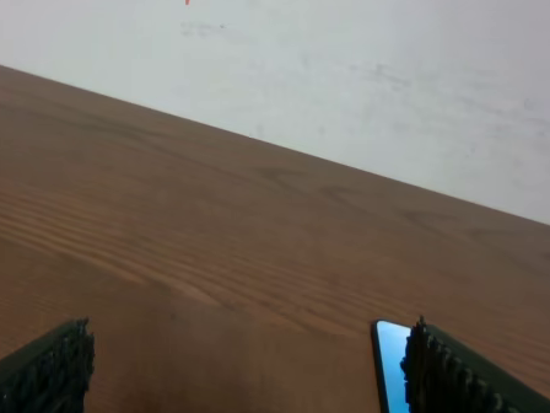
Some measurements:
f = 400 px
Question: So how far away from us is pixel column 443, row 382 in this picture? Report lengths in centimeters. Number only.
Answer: 8.3

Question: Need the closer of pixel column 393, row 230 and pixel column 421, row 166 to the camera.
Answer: pixel column 393, row 230

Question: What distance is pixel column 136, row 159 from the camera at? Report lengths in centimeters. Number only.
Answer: 48.0

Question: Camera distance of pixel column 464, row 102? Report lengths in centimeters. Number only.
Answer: 56.8

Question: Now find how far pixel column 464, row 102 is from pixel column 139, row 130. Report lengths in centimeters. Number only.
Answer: 45.6

